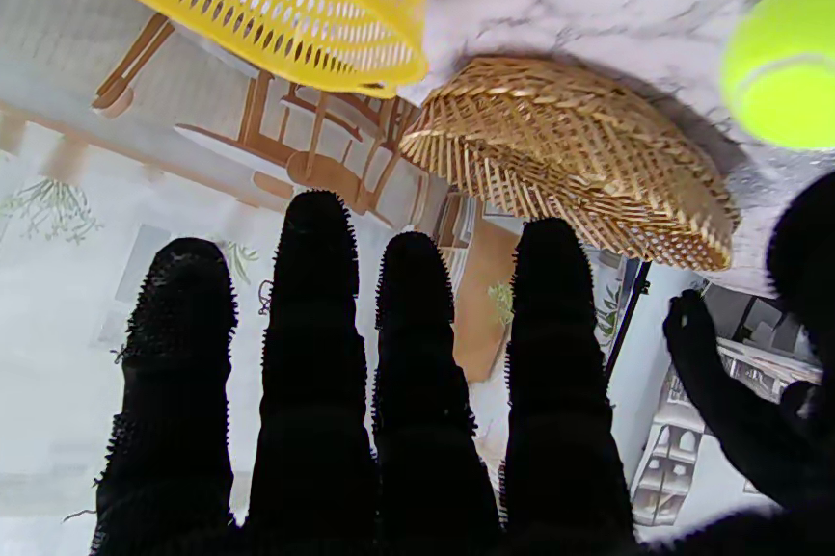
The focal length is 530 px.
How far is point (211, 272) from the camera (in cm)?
10.4
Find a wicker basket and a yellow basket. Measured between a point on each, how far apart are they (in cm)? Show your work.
Wicker basket: at (550, 143), depth ≈ 32.1 cm
Yellow basket: at (314, 14), depth ≈ 33.9 cm
Gap in the image plane ≈ 17.0 cm
Depth gap = 33.9 - 32.1 = 1.8 cm
Distance = √(gap in the image plane² + depth gap²) = √(17.0² + 1.8²) = 17.1 cm
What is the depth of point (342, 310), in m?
0.10
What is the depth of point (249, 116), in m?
0.72
